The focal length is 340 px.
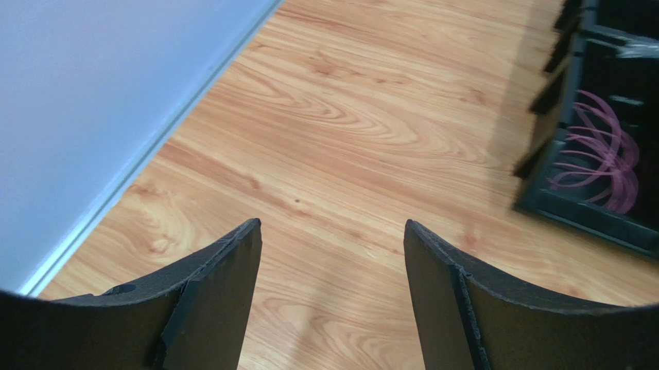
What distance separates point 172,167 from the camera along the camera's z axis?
33.9cm

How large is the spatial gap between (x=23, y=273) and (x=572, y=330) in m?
0.39

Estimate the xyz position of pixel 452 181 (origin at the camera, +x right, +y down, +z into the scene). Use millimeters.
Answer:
(118, -7, 331)

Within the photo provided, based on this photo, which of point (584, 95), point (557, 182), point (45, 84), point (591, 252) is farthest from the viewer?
point (584, 95)

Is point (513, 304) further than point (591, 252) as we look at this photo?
No

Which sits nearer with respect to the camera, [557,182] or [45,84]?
[45,84]

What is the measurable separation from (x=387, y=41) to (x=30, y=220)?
41.6 cm

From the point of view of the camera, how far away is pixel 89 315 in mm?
45

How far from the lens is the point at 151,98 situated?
360 mm

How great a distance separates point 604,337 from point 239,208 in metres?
0.30

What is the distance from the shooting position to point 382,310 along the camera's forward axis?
0.905 ft

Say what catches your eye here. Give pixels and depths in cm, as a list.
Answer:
- bare wooden table [348, 139]: 35.4 cm

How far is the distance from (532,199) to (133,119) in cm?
38.8

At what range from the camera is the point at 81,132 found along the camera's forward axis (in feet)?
0.99

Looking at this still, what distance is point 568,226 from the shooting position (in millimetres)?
279

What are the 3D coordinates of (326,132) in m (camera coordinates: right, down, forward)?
(-0.009, -0.060, 0.358)

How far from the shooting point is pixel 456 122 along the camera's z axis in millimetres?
365

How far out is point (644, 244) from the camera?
264mm
